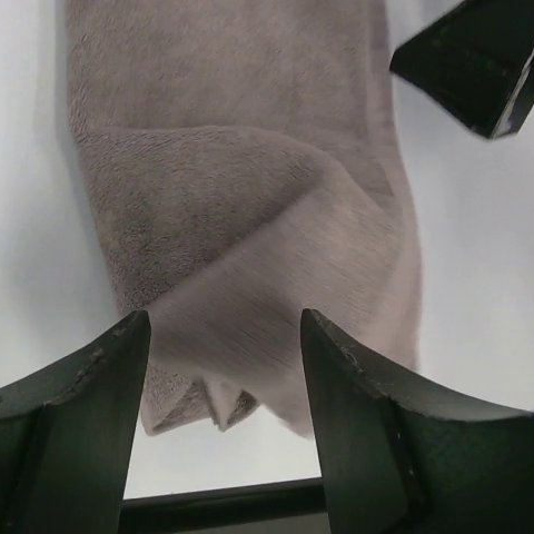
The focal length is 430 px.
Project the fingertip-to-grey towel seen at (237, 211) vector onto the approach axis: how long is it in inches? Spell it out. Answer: Three inches
